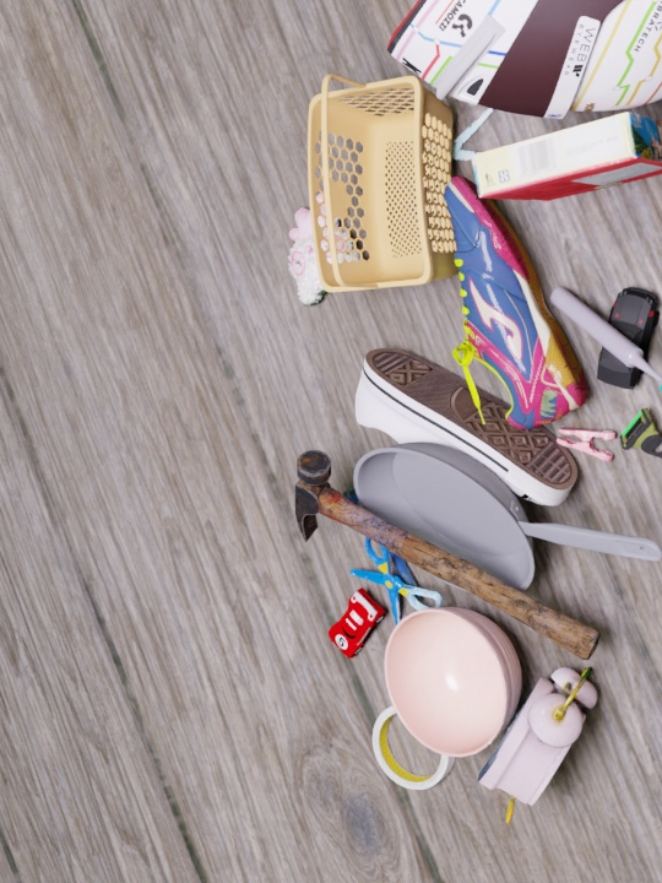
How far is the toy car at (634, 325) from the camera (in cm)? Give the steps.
Edge pixels: (641, 288), (612, 385)
True span: about 9.3 cm
Apparent span = sqrt((641 - 612)^2 + (385 - 288)^2) = 101 px
Focal length: about 1120 px
Distance from the camera = focal length * true span / apparent span = 1120 * 9.3 / 101 = 103.1 cm
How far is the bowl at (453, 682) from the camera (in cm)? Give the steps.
Edge pixels: (452, 607), (452, 757)
True span: about 14.9 cm
Apparent span = 757 - 607 = 150 px
Distance from the camera = focal length * true span / apparent span = 1120 * 14.9 / 150 = 111.3 cm
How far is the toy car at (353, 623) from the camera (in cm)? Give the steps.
Edge pixels: (373, 597), (337, 648)
True span: about 6.7 cm
Apparent span = sqrt((373 - 337)^2 + (648 - 597)^2) = 62 px
Distance from the camera = focal length * true span / apparent span = 1120 * 6.7 / 62 = 121.0 cm
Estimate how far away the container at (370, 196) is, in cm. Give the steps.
Edge pixels: (381, 80), (381, 288)
True span: about 19.3 cm
Apparent span = 288 - 80 = 208 px
Distance from the camera = focal length * true span / apparent span = 1120 * 19.3 / 208 = 103.9 cm
